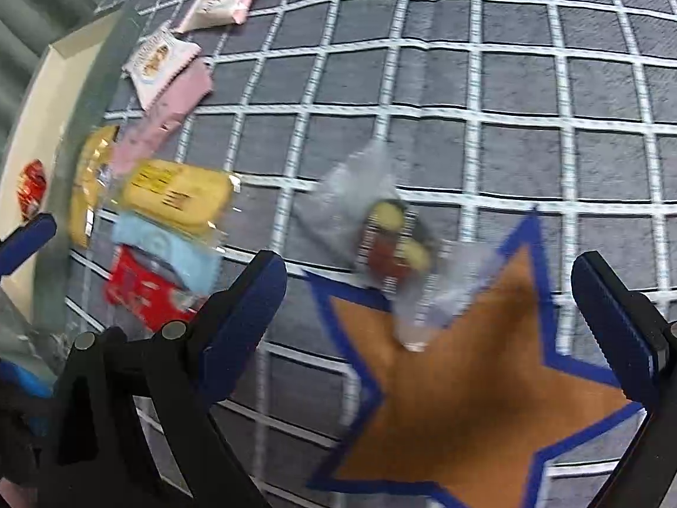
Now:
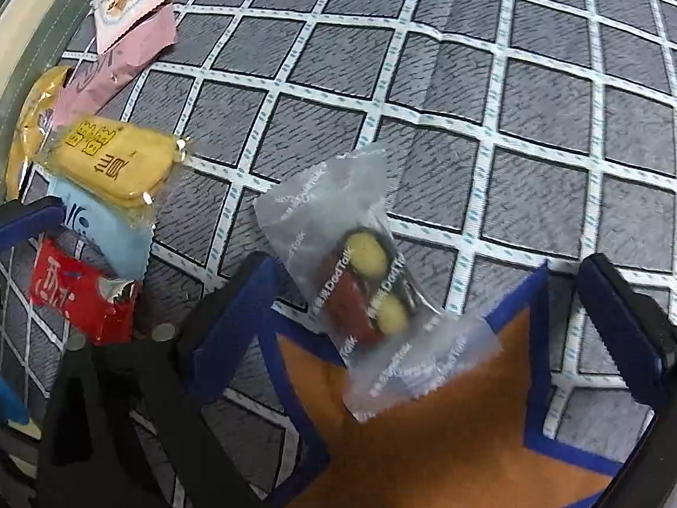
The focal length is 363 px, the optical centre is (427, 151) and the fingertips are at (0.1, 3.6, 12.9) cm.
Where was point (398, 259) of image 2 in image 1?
[409, 212]
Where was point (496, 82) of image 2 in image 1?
[474, 73]
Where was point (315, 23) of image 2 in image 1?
[325, 53]
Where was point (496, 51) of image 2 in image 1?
[472, 48]
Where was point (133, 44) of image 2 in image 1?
[175, 96]
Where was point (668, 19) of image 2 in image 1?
out of view
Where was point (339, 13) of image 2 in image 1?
[343, 42]
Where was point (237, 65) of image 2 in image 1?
[269, 98]
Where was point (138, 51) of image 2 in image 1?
[182, 101]
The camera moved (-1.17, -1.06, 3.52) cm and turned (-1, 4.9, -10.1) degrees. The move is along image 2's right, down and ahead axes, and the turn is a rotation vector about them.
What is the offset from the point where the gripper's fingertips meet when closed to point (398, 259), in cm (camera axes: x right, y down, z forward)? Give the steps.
Match in image 1: (409, 212)
Lens distortion: small
With the camera's turn undone = (409, 212) rotated by (1, -4.9, 10.1) degrees = (368, 199)
Shift in y = 199 - 259 = -60 px
Pixels from centre = 199 - 151 = 48 px
Depth = (focal length · move down - pixels from centre · move ahead) / shift = (363 · (-1.06) - 48 · 3.52) / (-60) = (-384.78 - 168.96) / (-60) = -553.74 / (-60) = 9.2 cm
Right of the camera = (x - centre x) · depth / focal length = (398 - 427) · 9.2 / 363 = -0.7 cm
Down from the camera = (y - centre y) · depth / focal length = (259 - 151) · 9.2 / 363 = 2.7 cm
Offset = (right, down, depth) - fingertips = (-0.7, 2.7, 9.2) - (0.1, 3.6, 12.9) = (-0.8, -0.9, -3.7) cm
Between the fingers? maybe
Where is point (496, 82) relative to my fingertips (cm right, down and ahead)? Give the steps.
Match in image 1: (474, 73)
Lens distortion: small
With the camera's turn undone = (474, 73) rotated by (1, -4.9, 10.1) degrees = (456, 74)
Shift in x = 456 - 496 = -40 px
Pixels from centre = 456 - 427 = 29 px
Depth = (focal length · move right - pixels from centre · move ahead) / shift = (363 · (-1.17) - 29 · 3.52) / (-40) = (-424.71 - 102.08) / (-40) = -526.79 / (-40) = 13.2 cm
Right of the camera = (x - centre x) · depth / focal length = (496 - 427) · 13.2 / 363 = 2.5 cm
Down from the camera = (y - centre y) · depth / focal length = (82 - 151) · 13.2 / 363 = -2.5 cm
Offset = (right, down, depth) - fingertips = (2.5, -2.5, 13.2) - (0.1, 3.6, 12.9) = (2.4, -6.1, 0.3) cm
Between the fingers? no
